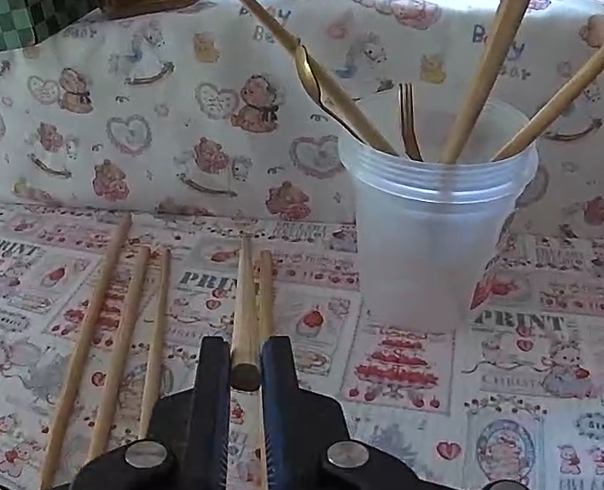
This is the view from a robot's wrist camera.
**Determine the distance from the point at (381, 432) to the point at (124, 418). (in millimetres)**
Somewhere around 122 mm.

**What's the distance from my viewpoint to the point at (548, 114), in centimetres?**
About 19.8 cm from the camera.

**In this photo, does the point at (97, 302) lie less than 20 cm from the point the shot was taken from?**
No

